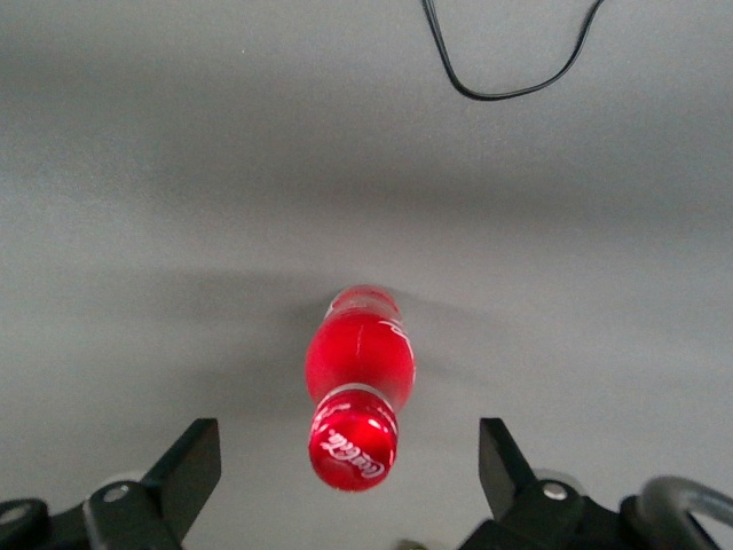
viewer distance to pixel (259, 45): 286 mm.
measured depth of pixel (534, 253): 303 mm.
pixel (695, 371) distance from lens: 315 mm.
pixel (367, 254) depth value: 302 mm.
